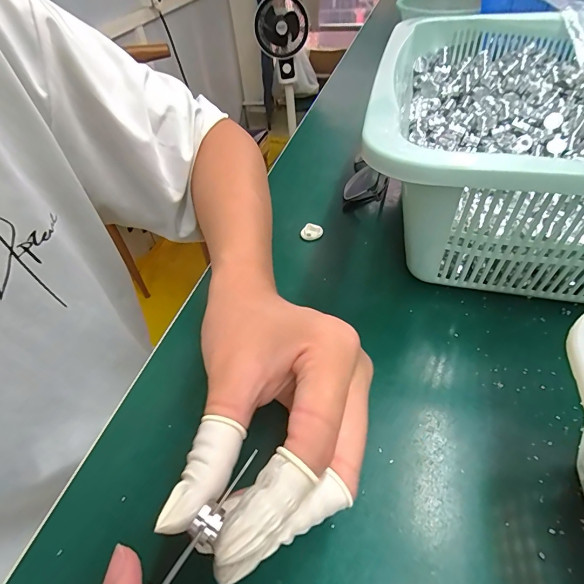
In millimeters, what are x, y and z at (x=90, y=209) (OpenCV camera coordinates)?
(-159, -65, 295)

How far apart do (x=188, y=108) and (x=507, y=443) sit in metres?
0.346

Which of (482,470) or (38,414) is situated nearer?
(482,470)

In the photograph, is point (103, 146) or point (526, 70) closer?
point (103, 146)

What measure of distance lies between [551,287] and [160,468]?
0.875ft

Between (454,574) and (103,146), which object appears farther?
(103,146)

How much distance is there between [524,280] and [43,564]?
12.30 inches

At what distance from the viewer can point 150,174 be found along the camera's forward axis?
12.10 inches

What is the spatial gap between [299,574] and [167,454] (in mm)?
93

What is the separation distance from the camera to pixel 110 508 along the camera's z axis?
195 millimetres

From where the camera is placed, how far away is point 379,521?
0.180 m

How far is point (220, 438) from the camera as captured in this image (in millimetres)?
152

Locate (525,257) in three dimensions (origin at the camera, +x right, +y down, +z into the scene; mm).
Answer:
(141, -21, 226)

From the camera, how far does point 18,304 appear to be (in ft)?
0.815

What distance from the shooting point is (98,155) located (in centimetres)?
28.9

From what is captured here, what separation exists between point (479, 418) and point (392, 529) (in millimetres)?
80

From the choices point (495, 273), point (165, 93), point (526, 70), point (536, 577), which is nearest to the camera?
point (536, 577)

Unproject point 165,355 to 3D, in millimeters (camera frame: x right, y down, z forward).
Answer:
(-82, 41, 242)

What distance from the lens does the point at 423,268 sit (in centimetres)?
27.1

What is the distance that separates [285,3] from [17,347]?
202.4 centimetres

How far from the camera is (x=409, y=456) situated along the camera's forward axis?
0.200 m

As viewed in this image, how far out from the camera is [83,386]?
0.301 m

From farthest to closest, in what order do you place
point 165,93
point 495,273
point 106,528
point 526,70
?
point 526,70 > point 165,93 > point 495,273 > point 106,528
